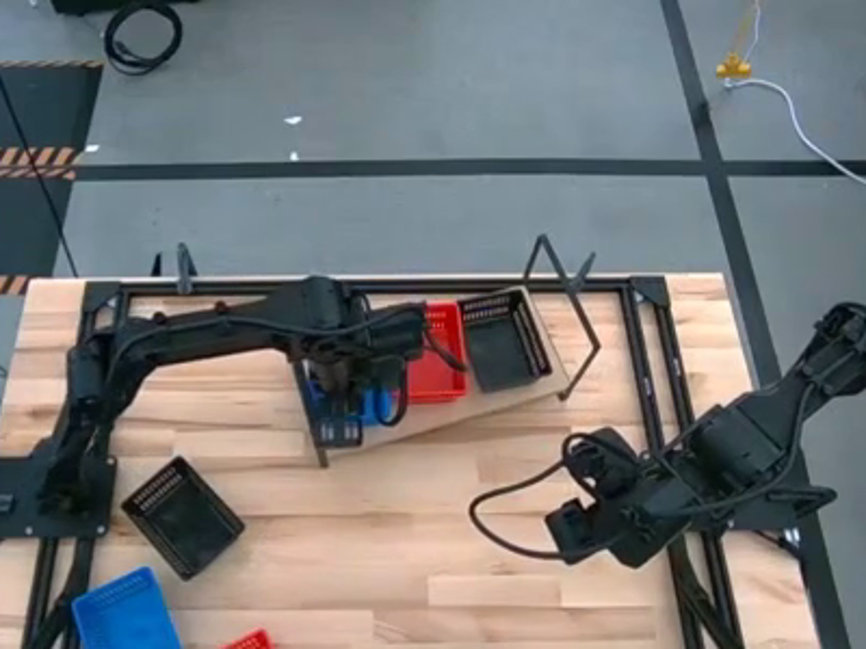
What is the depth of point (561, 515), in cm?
69.0
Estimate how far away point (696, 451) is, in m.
0.610
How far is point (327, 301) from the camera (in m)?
0.690
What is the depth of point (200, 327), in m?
0.685
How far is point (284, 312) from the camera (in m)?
0.687
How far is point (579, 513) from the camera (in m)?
0.700
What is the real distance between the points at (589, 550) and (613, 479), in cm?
7.8
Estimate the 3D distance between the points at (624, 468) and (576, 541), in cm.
9.4
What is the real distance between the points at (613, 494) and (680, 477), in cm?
10.7
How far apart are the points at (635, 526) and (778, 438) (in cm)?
14.2
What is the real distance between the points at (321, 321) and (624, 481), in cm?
34.3
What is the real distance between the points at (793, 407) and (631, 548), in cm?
19.0
